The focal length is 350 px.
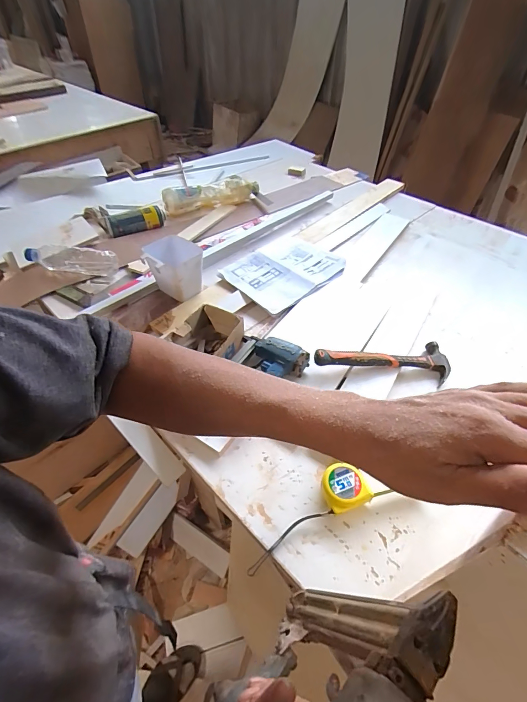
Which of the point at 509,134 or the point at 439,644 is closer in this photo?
the point at 439,644

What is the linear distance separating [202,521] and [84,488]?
1.488 feet

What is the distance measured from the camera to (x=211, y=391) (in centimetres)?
26.4

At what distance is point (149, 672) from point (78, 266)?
1.10 meters

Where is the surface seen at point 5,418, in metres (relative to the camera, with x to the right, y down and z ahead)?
(-0.159, 0.042, 0.218)

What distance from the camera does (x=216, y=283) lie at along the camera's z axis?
0.90m

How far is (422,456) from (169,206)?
3.807ft

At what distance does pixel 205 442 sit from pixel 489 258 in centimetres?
95.6

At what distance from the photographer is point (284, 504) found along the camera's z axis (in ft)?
1.78

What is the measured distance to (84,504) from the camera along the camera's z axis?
1250 mm

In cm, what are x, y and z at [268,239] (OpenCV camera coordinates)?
(1.5, -34.4, 109.1)

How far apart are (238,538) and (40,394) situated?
1.01 m

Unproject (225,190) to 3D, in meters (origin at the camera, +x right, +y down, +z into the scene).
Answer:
(-0.127, -0.540, 1.188)

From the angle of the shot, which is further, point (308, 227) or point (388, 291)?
point (308, 227)

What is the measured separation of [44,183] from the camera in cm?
156.9

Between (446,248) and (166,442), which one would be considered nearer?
(166,442)

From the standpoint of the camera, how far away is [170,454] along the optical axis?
24.26 inches

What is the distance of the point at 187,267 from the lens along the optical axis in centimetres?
75.6

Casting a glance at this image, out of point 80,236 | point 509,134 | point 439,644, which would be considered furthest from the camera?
point 509,134

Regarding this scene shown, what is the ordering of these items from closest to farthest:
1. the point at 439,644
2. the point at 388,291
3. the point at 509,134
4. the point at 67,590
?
the point at 439,644 → the point at 67,590 → the point at 388,291 → the point at 509,134

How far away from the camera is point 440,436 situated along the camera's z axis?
0.625ft

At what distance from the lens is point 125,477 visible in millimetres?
1310

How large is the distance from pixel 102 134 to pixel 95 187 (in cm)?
54.4
